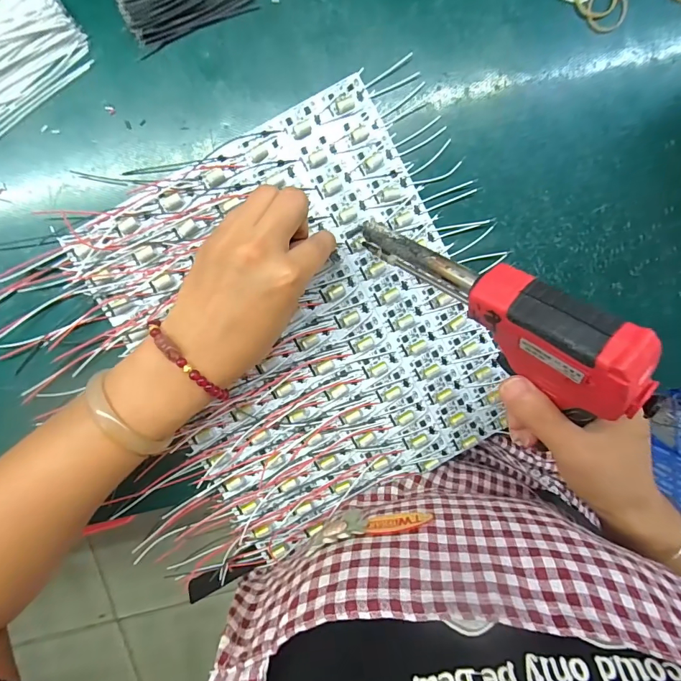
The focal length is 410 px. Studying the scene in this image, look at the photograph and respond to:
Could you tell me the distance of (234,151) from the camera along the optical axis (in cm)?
29.0

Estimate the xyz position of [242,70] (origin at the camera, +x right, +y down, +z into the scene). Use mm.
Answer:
(-69, -189, 285)

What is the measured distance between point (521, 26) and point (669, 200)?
0.580 feet

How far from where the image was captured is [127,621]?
1076mm

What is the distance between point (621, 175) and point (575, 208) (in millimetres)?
45

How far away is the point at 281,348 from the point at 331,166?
140 mm

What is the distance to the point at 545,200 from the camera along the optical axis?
313 millimetres

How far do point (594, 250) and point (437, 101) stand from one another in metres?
0.169

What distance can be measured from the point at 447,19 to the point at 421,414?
0.951 ft

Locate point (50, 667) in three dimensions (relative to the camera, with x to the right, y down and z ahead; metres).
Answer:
(-0.738, 0.833, 1.033)

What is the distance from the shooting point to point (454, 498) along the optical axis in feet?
0.866

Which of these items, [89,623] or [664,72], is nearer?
[664,72]

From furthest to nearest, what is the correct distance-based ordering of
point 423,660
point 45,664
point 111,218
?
1. point 45,664
2. point 111,218
3. point 423,660

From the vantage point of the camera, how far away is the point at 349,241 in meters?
0.305

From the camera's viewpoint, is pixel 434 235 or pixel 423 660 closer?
pixel 423 660

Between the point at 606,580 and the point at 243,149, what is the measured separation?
0.334m

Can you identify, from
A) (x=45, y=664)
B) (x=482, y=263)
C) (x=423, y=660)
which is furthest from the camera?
(x=45, y=664)

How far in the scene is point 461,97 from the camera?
11.67 inches

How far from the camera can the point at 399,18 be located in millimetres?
288

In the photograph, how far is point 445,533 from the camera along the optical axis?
226mm

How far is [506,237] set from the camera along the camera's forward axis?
0.316 metres

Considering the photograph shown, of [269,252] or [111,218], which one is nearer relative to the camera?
[269,252]

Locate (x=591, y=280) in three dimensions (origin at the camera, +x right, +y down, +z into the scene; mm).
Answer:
(202, -48, 326)
